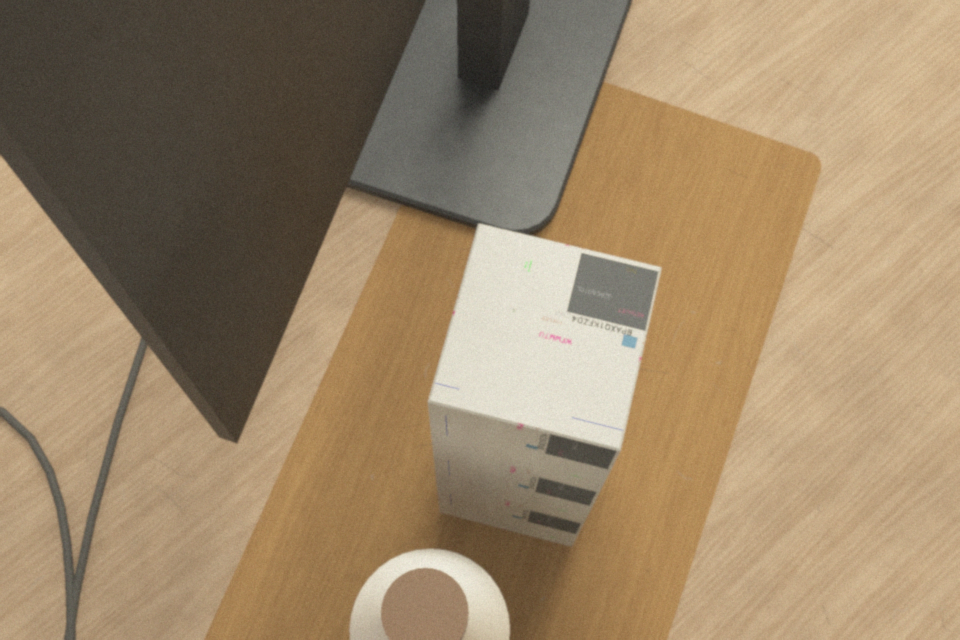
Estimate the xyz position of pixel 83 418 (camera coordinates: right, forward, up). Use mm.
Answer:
(-209, 644, -52)

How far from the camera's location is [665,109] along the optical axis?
0.708 meters

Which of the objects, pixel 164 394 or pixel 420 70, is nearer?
pixel 164 394

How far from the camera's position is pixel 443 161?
0.684m

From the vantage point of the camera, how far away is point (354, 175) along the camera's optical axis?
2.234ft

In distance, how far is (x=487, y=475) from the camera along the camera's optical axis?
51.8cm

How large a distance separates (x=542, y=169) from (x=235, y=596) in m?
0.282

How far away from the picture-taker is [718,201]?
68.9 cm

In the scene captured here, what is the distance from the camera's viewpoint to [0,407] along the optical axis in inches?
25.26

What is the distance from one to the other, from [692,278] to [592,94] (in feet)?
0.399

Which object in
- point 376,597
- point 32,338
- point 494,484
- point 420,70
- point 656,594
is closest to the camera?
point 376,597

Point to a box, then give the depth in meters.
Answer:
[536,381], 0.435 meters

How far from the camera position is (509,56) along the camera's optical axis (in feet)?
2.288

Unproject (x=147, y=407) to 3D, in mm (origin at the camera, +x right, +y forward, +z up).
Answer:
(-176, 647, -46)

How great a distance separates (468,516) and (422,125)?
0.224 m

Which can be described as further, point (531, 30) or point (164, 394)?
point (531, 30)

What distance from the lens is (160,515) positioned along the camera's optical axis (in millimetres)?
627

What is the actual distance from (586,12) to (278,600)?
14.81 inches
